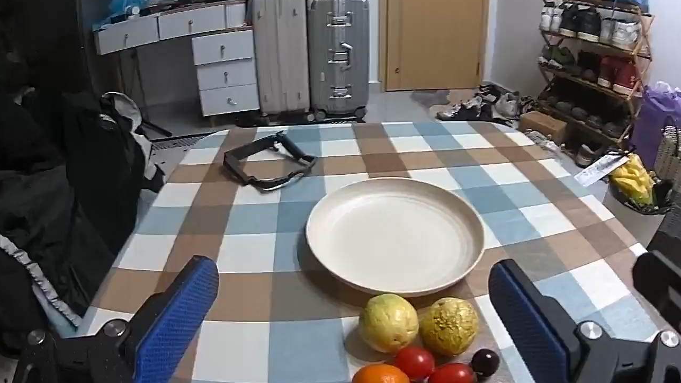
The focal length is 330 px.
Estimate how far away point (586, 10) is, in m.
1.171
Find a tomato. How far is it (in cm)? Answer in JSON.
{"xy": [415, 362], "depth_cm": 20.5}
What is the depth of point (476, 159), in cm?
54.4
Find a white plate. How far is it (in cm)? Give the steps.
Pixel: (407, 238)
Opposite edges: (305, 230), (483, 242)
Apparent span = √((483 − 305)² + (242 − 230)²) = 178 px
Real span ≈ 19.5 cm
Distance from the camera = focal length × real span ÷ apparent span = 330 × 19.5 ÷ 178 = 36.2 cm
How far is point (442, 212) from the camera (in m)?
0.400
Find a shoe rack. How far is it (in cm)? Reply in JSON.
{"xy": [607, 6], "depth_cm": 104.9}
